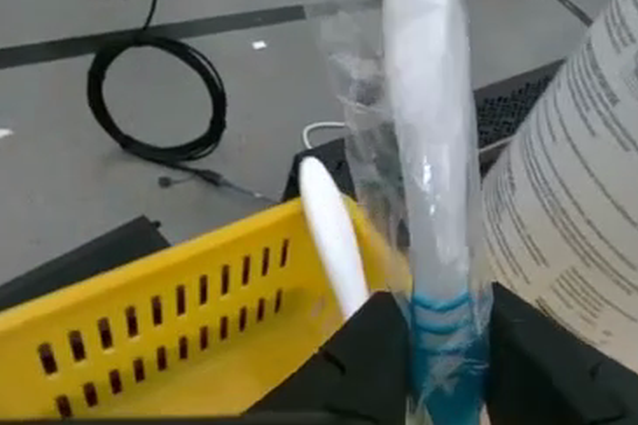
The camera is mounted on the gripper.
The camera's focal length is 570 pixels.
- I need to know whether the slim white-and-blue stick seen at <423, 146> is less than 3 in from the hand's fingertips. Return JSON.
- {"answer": true}
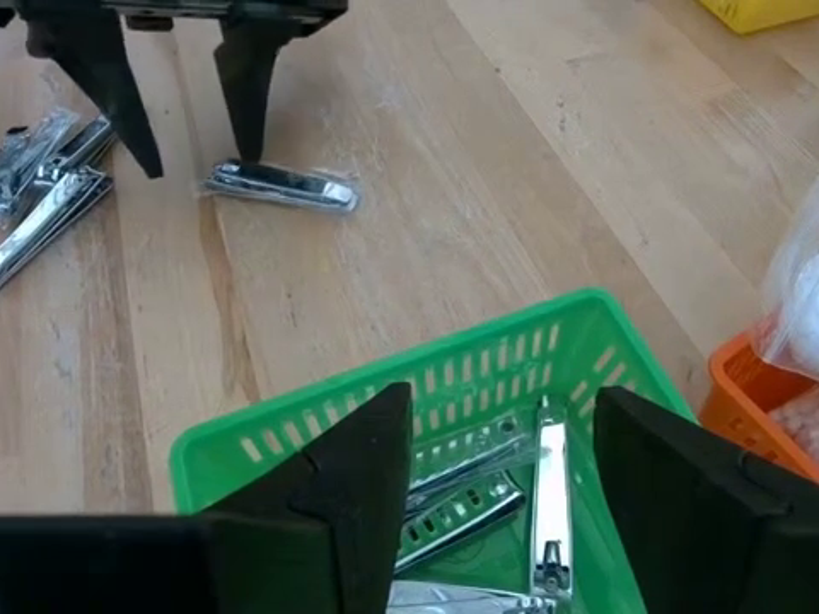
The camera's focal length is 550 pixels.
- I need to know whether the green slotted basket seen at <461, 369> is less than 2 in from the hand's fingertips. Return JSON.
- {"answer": false}
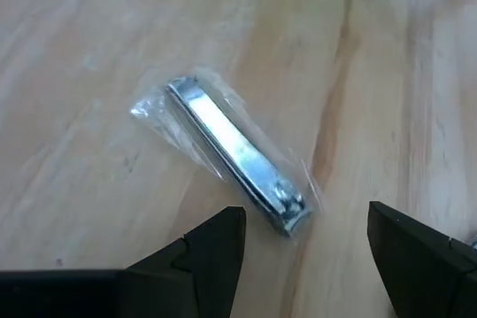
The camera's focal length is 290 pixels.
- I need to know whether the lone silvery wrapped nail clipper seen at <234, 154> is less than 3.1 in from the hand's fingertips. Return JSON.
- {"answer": true}
